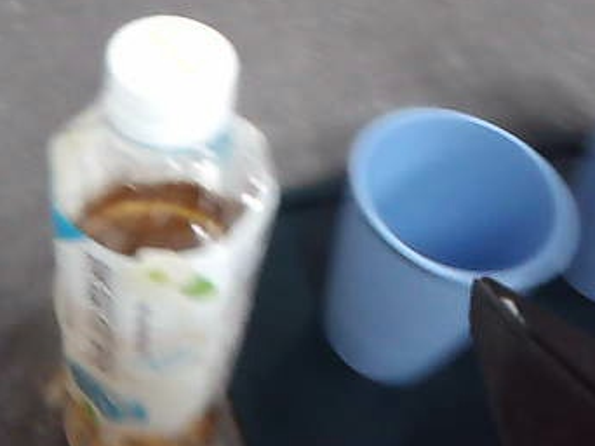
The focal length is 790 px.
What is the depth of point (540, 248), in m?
0.29
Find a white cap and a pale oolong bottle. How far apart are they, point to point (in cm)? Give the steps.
White cap: at (173, 70), depth ≈ 18.6 cm
Pale oolong bottle: at (164, 192), depth ≈ 19.6 cm
Gap across the image ≈ 3.0 cm
Depth gap = 19.6 - 18.6 = 1.0 cm
Total distance = √(gap across the image² + depth gap²) = √(3.0² + 1.0²) = 3.2 cm
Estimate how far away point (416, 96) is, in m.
0.50
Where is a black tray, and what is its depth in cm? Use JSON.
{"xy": [338, 445], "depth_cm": 33.8}
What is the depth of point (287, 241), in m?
0.41
